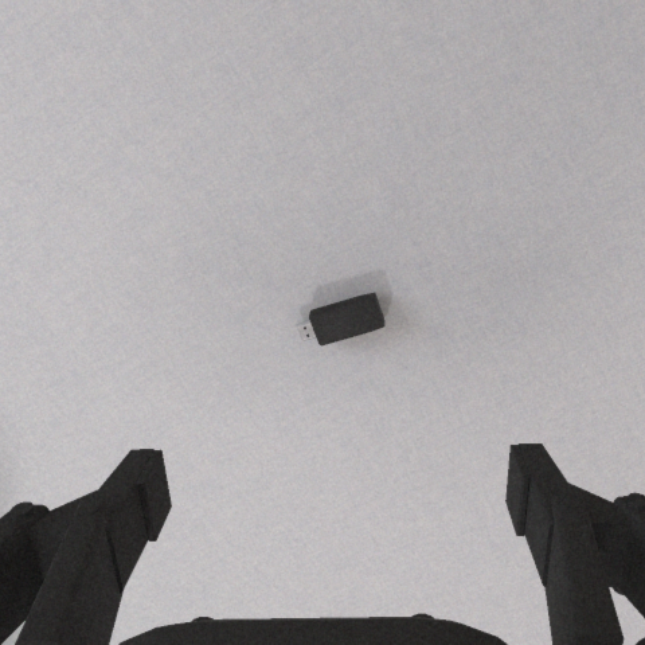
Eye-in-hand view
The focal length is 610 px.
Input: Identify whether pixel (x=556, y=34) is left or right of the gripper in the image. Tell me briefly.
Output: Confirmed: right.
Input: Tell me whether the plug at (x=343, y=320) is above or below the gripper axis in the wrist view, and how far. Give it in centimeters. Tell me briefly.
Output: Approximately 0.6 cm up.
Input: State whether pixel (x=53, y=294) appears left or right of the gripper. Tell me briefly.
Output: That's left.
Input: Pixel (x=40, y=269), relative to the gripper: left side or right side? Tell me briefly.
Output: left
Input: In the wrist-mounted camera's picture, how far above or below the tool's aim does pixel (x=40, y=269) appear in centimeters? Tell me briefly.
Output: Move 2.5 cm up.
